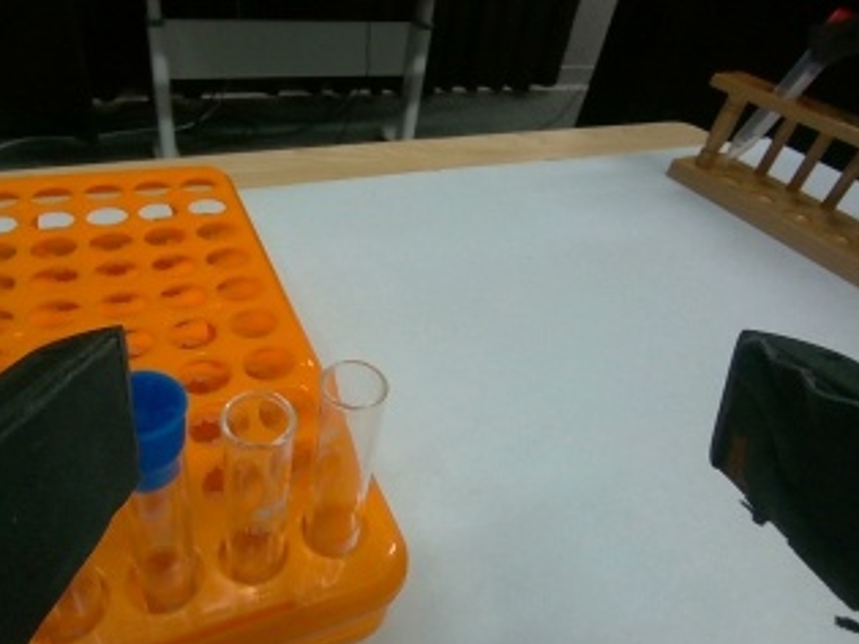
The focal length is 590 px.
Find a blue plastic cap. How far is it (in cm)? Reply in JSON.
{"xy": [156, 391], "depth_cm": 10.9}
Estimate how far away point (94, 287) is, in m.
0.228
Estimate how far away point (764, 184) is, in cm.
47.5
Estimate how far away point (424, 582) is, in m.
0.202
